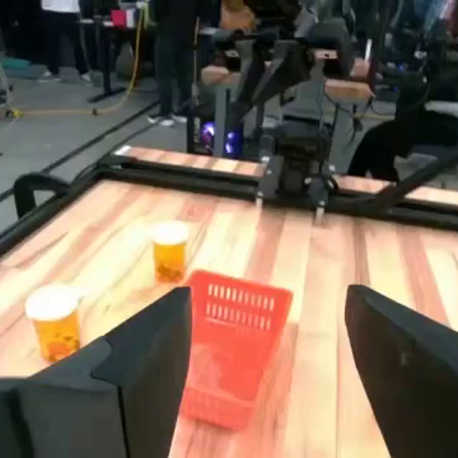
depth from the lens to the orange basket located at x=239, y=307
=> 459 mm.
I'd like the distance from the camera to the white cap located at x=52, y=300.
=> 386 mm.
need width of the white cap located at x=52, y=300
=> 47 mm.
